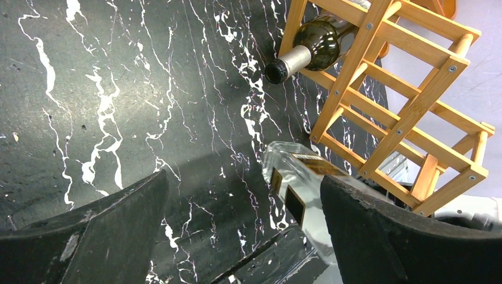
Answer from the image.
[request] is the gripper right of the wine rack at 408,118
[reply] No.
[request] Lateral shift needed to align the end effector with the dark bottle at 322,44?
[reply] Compared with the fingertips, the dark bottle at 322,44 sits off to the side by 10.6 centimeters to the right.
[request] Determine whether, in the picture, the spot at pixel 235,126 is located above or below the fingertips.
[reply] The spot at pixel 235,126 appears above the fingertips in the picture.
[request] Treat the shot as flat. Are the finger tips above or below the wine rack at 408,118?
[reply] In the shot, the finger tips are below the wine rack at 408,118.
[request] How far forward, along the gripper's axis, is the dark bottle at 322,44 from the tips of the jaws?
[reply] Along the tool axis, the dark bottle at 322,44 sits beyond the tool tip by 24.5 centimeters.
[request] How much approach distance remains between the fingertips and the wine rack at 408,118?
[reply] Along the tool axis, the wine rack at 408,118 sits beyond the tool tip by 16.2 centimeters.
